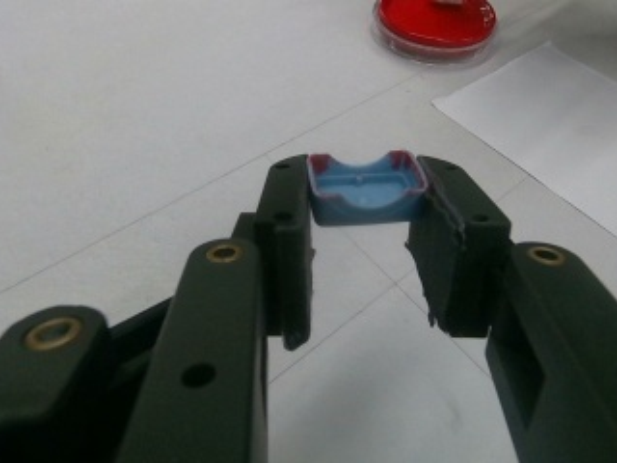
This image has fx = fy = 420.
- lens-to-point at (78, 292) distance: 167 mm
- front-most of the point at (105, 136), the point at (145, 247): The point at (145, 247)
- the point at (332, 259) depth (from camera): 175 mm
